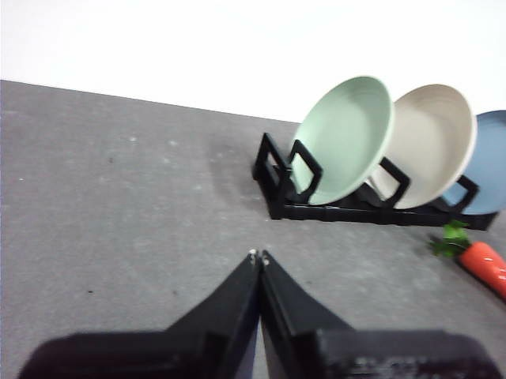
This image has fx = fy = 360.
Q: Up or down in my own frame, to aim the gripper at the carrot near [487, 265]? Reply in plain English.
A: You'd move down.
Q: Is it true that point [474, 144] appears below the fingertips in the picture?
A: No.
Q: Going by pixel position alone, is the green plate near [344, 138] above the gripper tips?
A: Yes.
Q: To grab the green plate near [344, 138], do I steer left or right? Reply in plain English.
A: Right for the green plate near [344, 138].
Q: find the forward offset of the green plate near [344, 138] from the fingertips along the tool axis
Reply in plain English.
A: About 16.3 inches, forward only.
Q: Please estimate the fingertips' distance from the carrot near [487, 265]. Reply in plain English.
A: Approximately 17.7 inches.
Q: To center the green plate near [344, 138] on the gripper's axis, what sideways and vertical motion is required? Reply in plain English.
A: You'd move 5.0 inches right and 1.7 inches down.
